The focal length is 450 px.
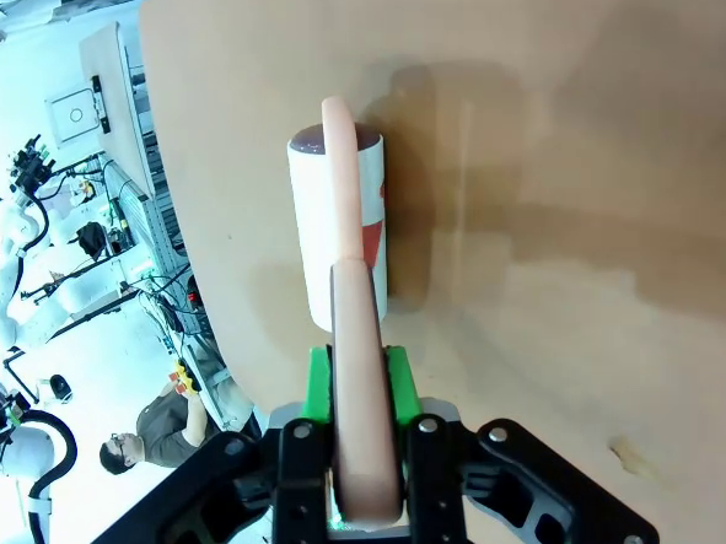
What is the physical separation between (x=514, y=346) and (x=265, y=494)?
129 millimetres

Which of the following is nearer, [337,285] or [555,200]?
[555,200]

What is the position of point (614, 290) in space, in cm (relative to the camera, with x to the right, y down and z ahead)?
(8.9, 0.6, 14.1)

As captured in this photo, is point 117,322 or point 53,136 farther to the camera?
point 117,322

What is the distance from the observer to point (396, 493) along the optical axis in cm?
10.7

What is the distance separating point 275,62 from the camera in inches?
9.81

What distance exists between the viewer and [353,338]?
0.491 feet

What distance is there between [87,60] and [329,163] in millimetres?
2170

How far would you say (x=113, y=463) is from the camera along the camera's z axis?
6.537 ft

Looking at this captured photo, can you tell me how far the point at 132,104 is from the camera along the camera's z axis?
120.8 cm

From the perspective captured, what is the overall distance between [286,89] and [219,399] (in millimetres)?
2004

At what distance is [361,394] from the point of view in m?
0.130

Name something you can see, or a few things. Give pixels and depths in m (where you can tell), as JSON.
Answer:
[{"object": "red scrap", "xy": [374, 235]}, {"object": "drum", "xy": [338, 235], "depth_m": 0.170}]

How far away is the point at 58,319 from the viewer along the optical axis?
1372mm

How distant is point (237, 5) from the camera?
0.836ft

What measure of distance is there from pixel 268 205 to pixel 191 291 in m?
1.467

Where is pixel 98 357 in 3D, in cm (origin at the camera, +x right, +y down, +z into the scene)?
(-210.9, 68.3, 308.4)

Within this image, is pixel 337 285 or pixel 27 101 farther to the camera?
pixel 27 101
